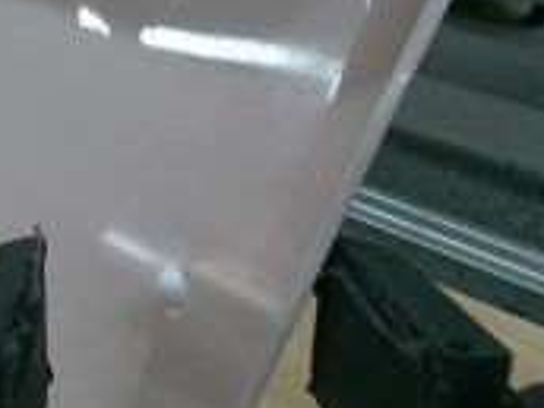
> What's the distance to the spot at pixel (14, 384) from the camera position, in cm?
~7.2 cm.
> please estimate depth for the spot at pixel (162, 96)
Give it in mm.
~133 mm.
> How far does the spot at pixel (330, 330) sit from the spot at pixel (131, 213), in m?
~0.051 m.
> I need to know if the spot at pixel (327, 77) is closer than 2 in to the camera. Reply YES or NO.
NO.
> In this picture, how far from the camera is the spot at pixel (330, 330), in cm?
~9.4 cm.
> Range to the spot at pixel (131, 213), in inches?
~5.1 in.
